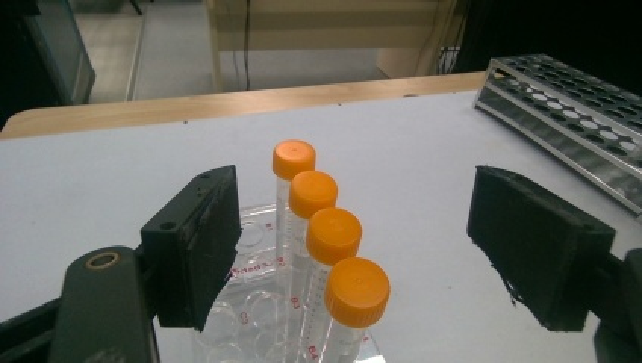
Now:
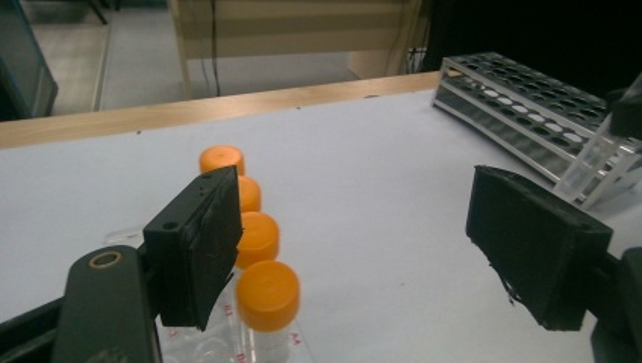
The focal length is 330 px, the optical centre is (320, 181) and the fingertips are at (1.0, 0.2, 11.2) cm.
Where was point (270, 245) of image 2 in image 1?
[355, 241]
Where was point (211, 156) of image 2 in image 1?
[284, 150]
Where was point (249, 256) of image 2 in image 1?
[333, 252]
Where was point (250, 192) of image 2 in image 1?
[325, 187]
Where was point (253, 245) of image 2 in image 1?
[339, 241]
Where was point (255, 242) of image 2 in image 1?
[340, 238]
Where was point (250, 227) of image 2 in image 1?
[332, 223]
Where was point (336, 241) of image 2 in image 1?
[382, 239]
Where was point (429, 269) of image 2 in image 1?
[476, 274]
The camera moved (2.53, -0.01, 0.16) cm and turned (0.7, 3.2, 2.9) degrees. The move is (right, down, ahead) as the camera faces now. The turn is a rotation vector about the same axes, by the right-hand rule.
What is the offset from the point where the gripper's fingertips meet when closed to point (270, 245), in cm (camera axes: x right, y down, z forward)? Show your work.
Match in image 1: (355, 241)
Lens distortion: small
Without the rotation = (355, 241) rotated by (-0.7, -3.2, -2.9) degrees = (340, 244)
Shift in x = 340 - 270 = 70 px
Pixels from centre = 340 - 320 = 20 px
Depth = (focal length × move right - pixels from centre × move ahead) / shift = (330 × 2.53 - 20 × 0.16) / 70 = (834.9 - 3.2) / 70 = 831.7 / 70 = 11.9 cm
Right of the camera = (x - centre x) × depth / focal length = (270 - 320) × 11.9 / 330 = -1.8 cm
Down from the camera = (y - centre y) × depth / focal length = (245 - 181) × 11.9 / 330 = 2.3 cm
Offset = (right, down, depth) - fingertips = (-1.8, 2.3, 11.9) - (1.0, 0.2, 11.2) = (-2.8, 2.1, 0.7) cm
If I closed now, would that point be between the fingertips? no
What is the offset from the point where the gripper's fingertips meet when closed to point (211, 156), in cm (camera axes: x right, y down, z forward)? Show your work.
Match in image 1: (284, 150)
Lens distortion: small
Without the rotation = (284, 150) rotated by (-0.7, -3.2, -2.9) degrees = (264, 156)
Shift in x = 264 - 211 = 53 px
Pixels from centre = 264 - 320 = -56 px
Depth = (focal length × move right - pixels from centre × move ahead) / shift = (330 × 2.53 - (-56) × 0.16) / 53 = (834.9 - (-8.96)) / 53 = 843.86 / 53 = 15.9 cm
Right of the camera = (x - centre x) × depth / focal length = (211 - 320) × 15.9 / 330 = -5.3 cm
Down from the camera = (y - centre y) × depth / focal length = (156 - 181) × 15.9 / 330 = -1.2 cm
Offset = (right, down, depth) - fingertips = (-5.3, -1.2, 15.9) - (1.0, 0.2, 11.2) = (-6.3, -1.4, 4.7) cm
If I closed now, would that point be between the fingertips? no
